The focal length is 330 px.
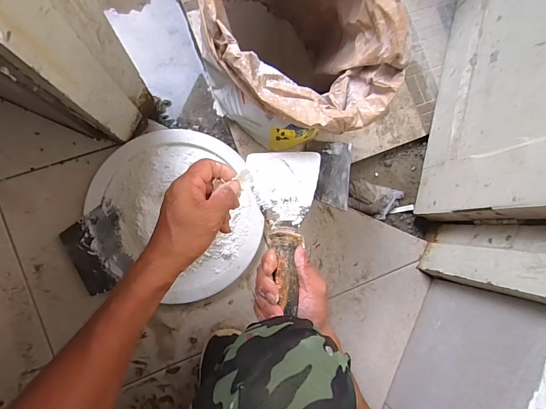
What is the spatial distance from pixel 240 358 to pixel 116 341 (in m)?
0.129

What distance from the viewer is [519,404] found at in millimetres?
410

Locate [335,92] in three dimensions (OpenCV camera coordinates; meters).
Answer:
(0.072, -0.128, 0.375)

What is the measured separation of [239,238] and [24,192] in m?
0.379

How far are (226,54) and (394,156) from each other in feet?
1.736

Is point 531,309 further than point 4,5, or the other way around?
point 531,309

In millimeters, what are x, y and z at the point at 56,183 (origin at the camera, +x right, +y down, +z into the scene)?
(-380, -37, 594)

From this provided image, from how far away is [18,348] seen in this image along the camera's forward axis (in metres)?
0.578

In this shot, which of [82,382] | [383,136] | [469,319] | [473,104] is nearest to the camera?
[82,382]

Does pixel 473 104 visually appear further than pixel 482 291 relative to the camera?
Yes

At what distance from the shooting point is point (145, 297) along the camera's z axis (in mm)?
319

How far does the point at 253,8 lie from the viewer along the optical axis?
0.603m

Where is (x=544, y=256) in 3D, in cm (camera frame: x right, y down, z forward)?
(35.2, 6.7, 42.2)

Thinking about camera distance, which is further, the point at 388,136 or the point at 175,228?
the point at 388,136

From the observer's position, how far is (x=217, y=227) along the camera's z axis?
0.348 m

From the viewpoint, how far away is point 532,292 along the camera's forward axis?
41.6 cm

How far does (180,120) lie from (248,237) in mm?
289

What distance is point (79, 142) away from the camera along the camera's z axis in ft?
1.979

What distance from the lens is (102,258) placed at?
1.894 ft

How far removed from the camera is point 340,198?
0.663 meters

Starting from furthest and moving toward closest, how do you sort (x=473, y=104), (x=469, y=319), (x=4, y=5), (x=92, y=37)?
(x=473, y=104), (x=469, y=319), (x=92, y=37), (x=4, y=5)

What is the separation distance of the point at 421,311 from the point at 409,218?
19.7 centimetres

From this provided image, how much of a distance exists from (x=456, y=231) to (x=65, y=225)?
71.5cm
